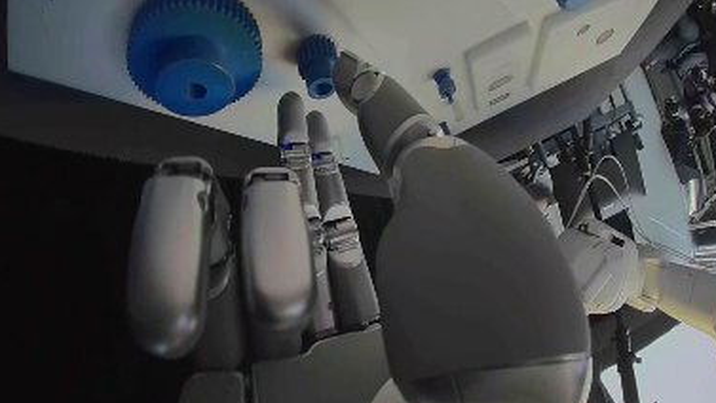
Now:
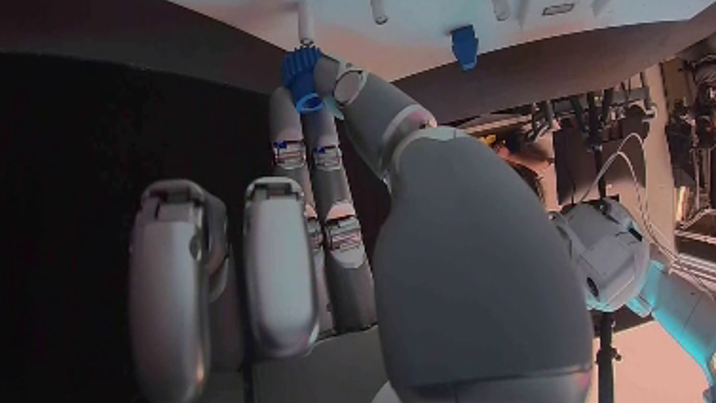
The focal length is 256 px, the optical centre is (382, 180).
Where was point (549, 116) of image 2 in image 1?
[543, 156]
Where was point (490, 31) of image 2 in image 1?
[459, 121]
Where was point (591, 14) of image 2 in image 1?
[530, 88]
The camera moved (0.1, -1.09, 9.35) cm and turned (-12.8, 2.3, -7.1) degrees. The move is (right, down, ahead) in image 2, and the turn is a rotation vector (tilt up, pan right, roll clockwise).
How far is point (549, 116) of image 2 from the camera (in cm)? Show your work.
Match in image 1: (543, 156)
Lens distortion: too large to triangulate
Depth by eye ~ 108.7 cm
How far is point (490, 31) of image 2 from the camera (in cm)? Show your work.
Match in image 1: (459, 121)
Lens distortion: too large to triangulate
Depth by eye ~ 19.1 cm
